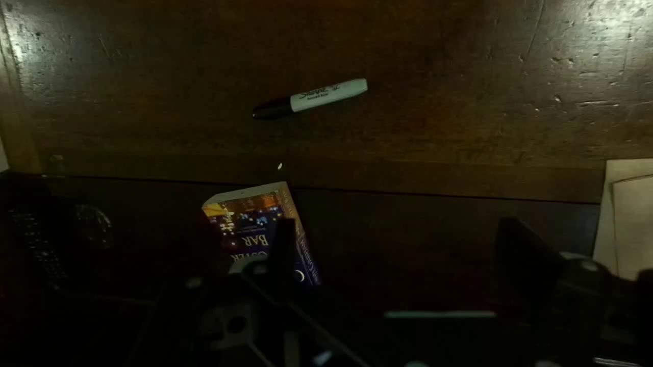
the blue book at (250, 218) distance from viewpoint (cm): 49.4
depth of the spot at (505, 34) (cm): 34.4
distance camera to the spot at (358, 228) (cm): 47.5
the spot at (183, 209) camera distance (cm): 52.3
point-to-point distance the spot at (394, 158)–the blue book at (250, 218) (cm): 20.5
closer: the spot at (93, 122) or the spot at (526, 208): spot at (526, 208)
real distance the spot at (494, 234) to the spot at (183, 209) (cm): 40.7
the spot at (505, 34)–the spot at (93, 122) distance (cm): 49.8
